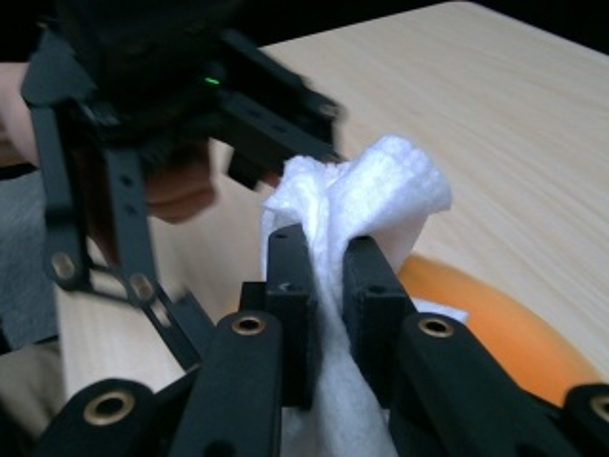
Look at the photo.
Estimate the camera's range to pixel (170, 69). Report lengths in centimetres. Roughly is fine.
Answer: approximately 14 cm
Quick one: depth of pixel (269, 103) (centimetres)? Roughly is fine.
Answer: approximately 17 cm
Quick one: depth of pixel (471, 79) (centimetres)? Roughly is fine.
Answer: approximately 46 cm
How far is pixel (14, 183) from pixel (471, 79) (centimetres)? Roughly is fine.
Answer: approximately 152 cm
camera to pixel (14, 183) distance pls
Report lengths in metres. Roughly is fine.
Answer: approximately 1.38 m
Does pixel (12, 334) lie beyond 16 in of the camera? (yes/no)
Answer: yes
